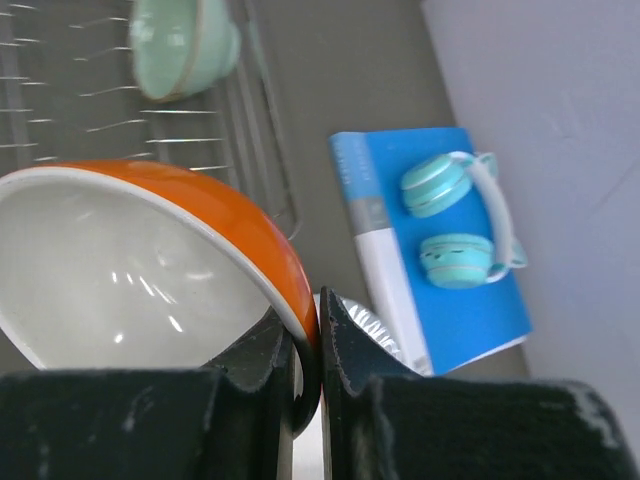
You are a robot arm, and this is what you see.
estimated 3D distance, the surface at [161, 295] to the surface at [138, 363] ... 2.9 cm
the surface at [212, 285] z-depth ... 15.8 cm
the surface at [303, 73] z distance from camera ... 49.0 cm
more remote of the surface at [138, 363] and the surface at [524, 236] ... the surface at [524, 236]
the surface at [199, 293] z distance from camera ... 16.2 cm
